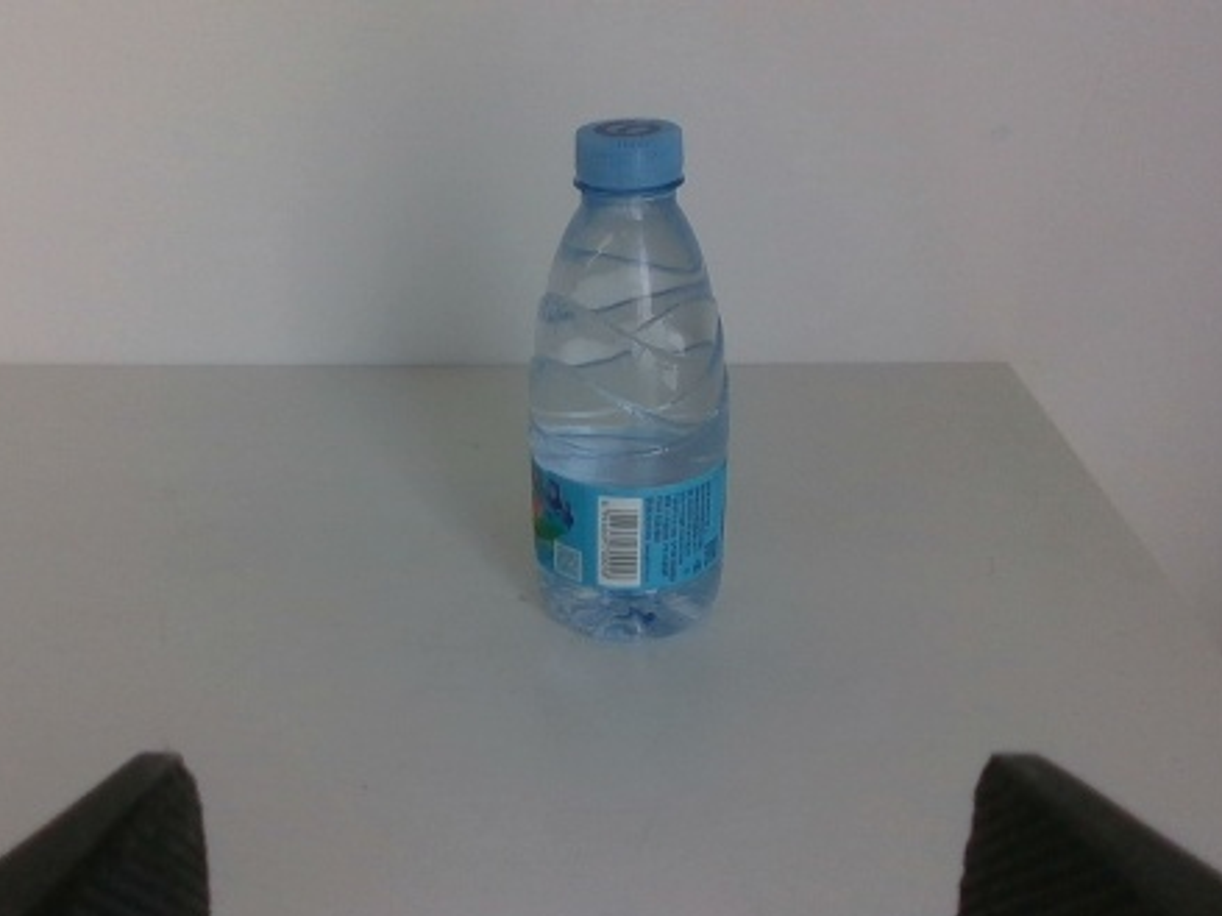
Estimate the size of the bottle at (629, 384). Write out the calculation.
Real size: about 16.0 cm
Endpoints: (629, 121), (629, 638)
Size in pixels = 638 - 121 = 517 px
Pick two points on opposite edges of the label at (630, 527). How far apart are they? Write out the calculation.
Real size: about 5.9 cm
Endpoints: (535, 527), (722, 527)
Size in pixels = 722 - 535 = 187 px
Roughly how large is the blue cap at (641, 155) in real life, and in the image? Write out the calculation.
Real size: about 2.9 cm
Endpoints: (577, 155), (680, 155)
Size in pixels = 680 - 577 = 103 px
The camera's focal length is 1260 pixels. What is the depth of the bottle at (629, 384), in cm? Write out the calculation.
Distance = focal length * real size / size in pixels = 1260 * 16.0 / 517 = 39.0 cm
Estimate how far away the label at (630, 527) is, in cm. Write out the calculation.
Distance = focal length * real size / size in pixels = 1260 * 5.9 / 187 = 39.8 cm
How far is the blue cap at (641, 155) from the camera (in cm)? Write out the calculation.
Distance = focal length * real size / size in pixels = 1260 * 2.9 / 103 = 35.5 cm
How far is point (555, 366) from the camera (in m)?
0.375
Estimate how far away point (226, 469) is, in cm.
54.6
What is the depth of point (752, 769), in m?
0.361
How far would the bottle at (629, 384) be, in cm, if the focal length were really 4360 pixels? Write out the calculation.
Distance = focal length * real size / size in pixels = 4360 * 16.0 / 517 = 134.9 cm
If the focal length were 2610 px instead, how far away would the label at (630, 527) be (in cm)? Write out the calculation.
Distance = focal length * real size / size in pixels = 2610 * 5.9 / 187 = 82.3 cm
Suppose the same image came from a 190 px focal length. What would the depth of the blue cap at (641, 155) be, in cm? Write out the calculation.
Distance = focal length * real size / size in pixels = 190 * 2.9 / 103 = 5.3 cm
